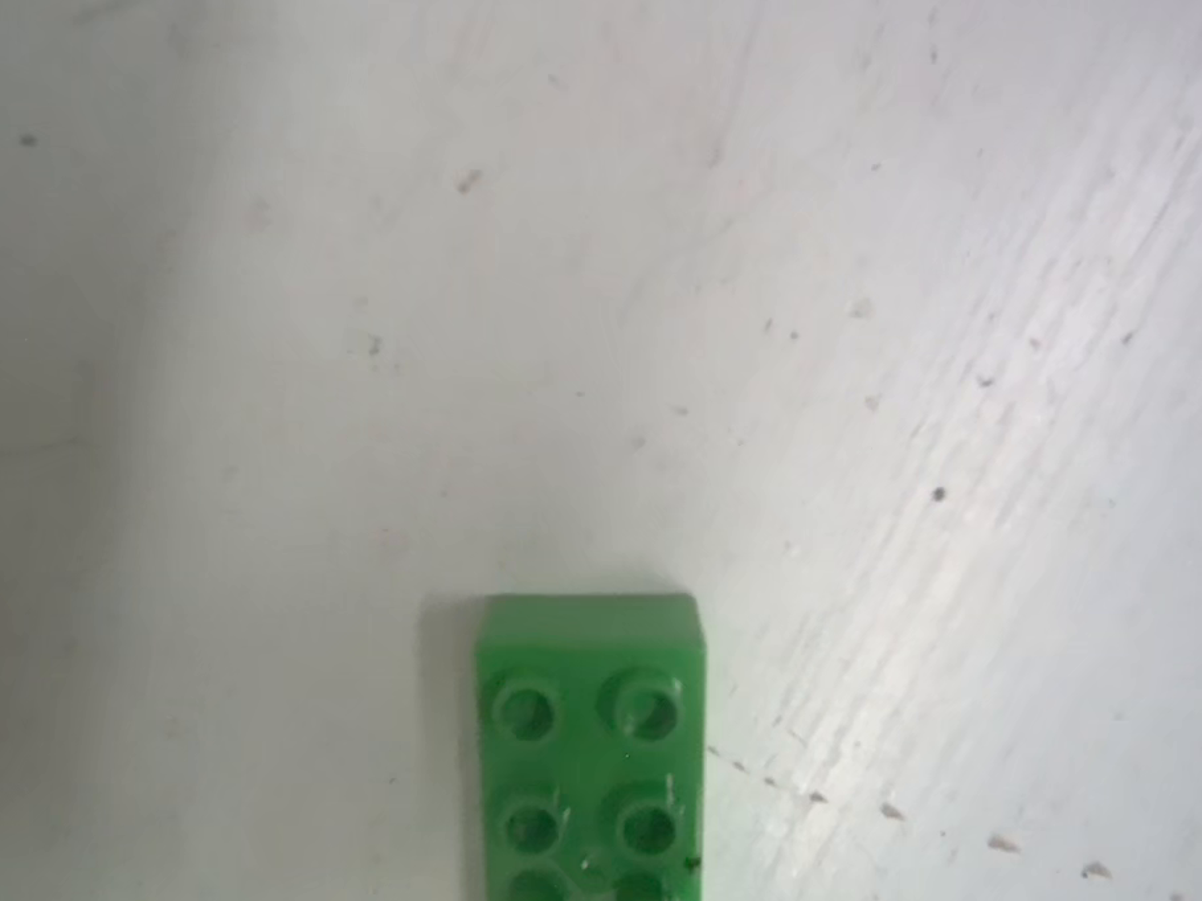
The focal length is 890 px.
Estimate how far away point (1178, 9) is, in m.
0.11
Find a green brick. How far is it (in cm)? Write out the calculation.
Position in the image: (584, 663)
Edge pixels: (483, 828), (700, 828)
Span in pixels = 700 - 483 = 217 px
Physical span ~ 3.0 cm
Depth = focal length * physical span / span in pixels = 890 * 3.0 / 217 = 12.3 cm
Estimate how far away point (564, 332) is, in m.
0.13
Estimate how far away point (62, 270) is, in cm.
13.0
